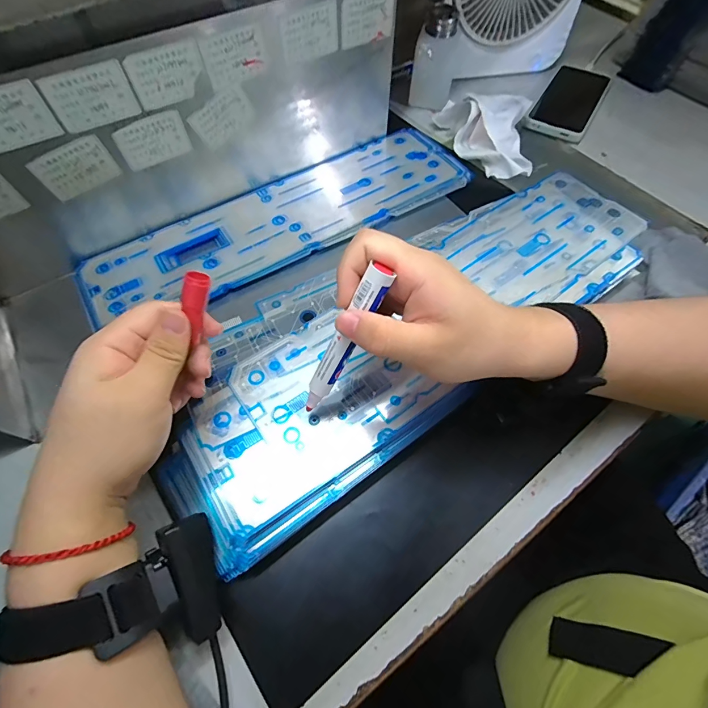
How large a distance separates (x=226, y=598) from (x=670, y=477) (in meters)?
1.076

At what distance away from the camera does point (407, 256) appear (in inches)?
8.20

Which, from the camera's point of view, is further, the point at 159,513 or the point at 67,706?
the point at 159,513

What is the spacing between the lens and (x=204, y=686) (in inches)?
9.40

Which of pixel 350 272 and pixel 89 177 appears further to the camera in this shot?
pixel 89 177

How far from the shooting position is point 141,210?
41.6 centimetres

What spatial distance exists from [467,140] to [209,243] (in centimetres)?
34.9

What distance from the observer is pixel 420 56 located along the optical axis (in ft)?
1.612

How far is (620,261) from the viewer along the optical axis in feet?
1.160

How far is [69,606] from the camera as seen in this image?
0.181 m

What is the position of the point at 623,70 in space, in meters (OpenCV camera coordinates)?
(0.404, -0.424, 0.567)

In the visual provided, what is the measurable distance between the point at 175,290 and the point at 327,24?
0.942 ft

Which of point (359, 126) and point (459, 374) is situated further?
point (359, 126)

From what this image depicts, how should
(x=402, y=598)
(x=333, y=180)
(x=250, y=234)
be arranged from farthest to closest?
(x=333, y=180), (x=250, y=234), (x=402, y=598)

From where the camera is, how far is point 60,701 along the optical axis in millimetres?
165

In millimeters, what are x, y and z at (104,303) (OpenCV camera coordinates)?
(-242, -49, 367)

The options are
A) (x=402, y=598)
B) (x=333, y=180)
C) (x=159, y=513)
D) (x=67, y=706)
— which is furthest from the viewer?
(x=333, y=180)

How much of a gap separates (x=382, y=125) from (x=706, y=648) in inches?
23.05

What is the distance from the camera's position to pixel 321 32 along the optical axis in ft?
1.164

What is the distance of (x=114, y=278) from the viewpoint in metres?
0.382

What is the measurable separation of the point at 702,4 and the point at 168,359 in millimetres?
750

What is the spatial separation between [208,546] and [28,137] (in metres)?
0.341

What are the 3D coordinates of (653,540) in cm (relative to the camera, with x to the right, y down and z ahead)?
(40.3, 25.2, 51.0)
